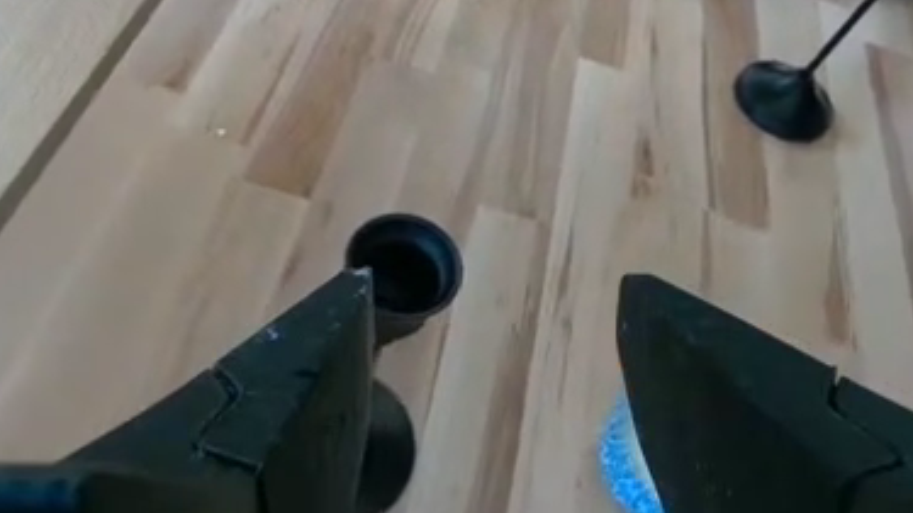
How far apart are the jaw tips and the mid-table holder at column 402, row 275? Reply in plain English.
approx 0.117 metres
